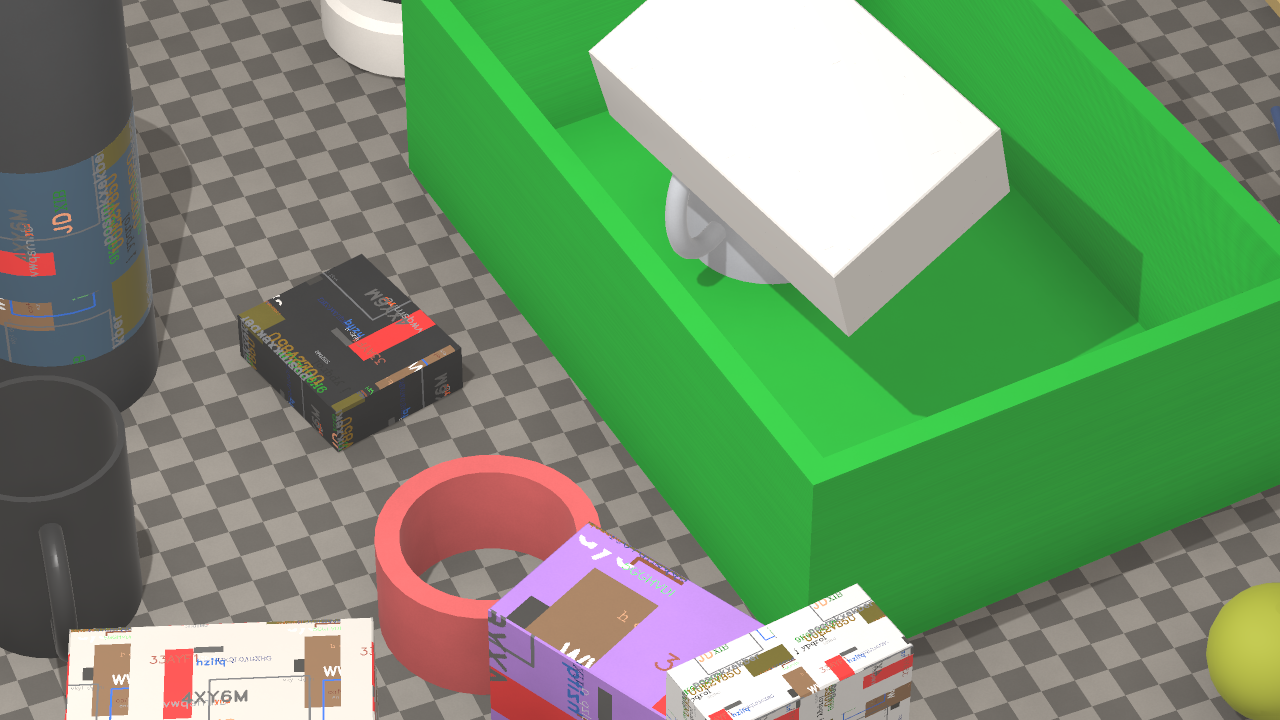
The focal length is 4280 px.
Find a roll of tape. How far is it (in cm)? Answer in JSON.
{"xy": [456, 525], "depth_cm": 188.1}
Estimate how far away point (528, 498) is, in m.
1.868
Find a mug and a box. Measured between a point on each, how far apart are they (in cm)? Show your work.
Mug: pixel (69, 532), depth ≈ 179.9 cm
Box: pixel (807, 138), depth ≈ 186.1 cm
Gap across the image ≈ 35.5 cm
Depth gap = 186.1 - 179.9 = 6.2 cm
Distance = √(gap across the image² + depth gap²) = √(35.5² + 6.2²) = 36.0 cm
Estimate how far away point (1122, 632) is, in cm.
186.0
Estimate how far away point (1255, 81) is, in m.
2.128
